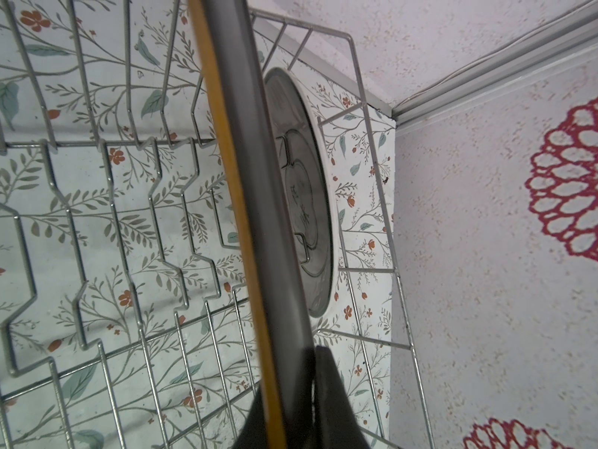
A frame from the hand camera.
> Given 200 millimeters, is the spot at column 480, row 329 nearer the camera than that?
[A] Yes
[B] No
[B]
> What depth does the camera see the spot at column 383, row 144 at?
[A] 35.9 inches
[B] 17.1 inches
[B]
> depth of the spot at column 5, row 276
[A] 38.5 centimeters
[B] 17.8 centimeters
[B]
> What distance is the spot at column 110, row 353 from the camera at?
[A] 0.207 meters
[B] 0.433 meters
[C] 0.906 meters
[A]
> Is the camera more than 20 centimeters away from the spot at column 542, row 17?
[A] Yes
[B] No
[A]
